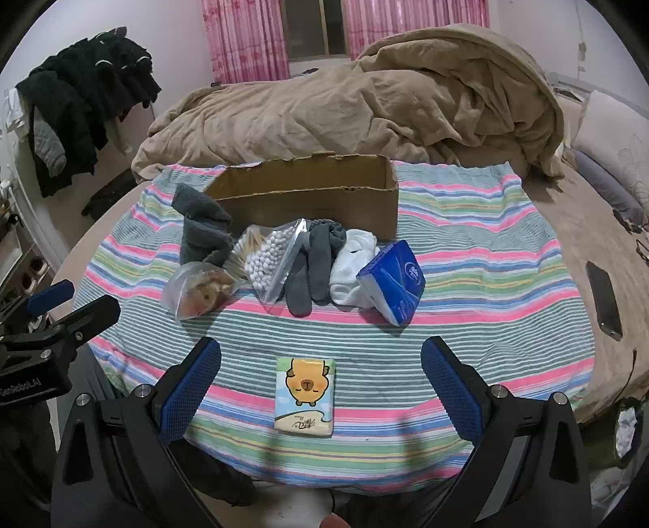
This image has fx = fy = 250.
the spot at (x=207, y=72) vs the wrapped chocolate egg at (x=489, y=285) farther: not in view
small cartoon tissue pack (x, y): (x=305, y=395)
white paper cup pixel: not in this picture
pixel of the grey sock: (x=200, y=233)
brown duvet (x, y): (x=366, y=109)
